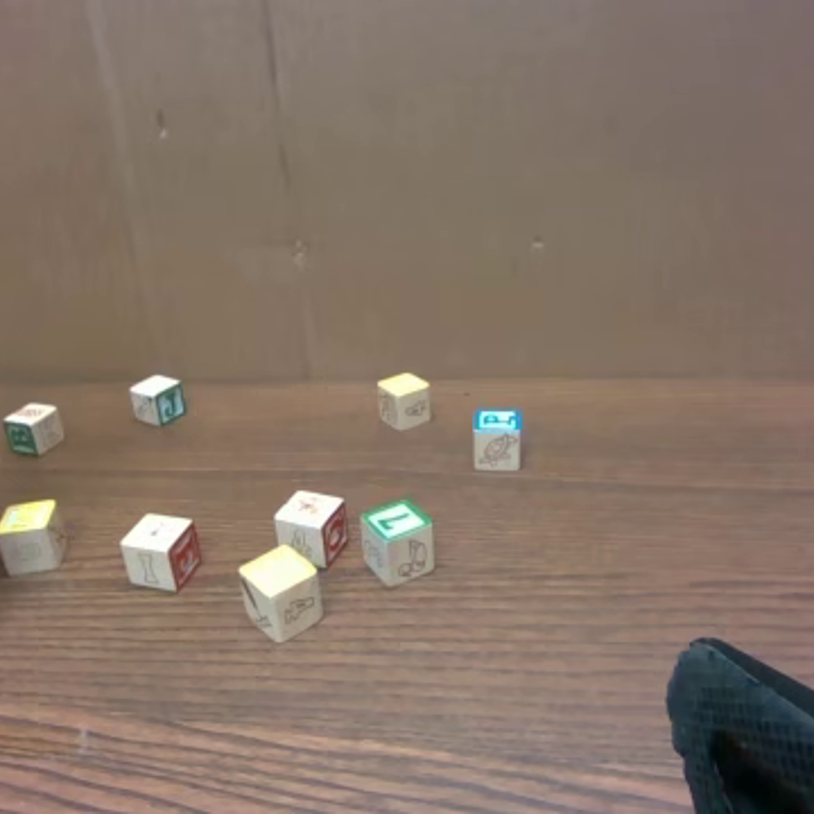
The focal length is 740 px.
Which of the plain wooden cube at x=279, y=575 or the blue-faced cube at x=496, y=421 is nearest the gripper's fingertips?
the plain wooden cube
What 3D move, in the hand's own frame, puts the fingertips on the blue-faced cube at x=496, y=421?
4.4 inches right; 5.4 inches down; 14.2 inches forward
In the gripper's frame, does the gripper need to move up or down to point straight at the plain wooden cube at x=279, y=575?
down
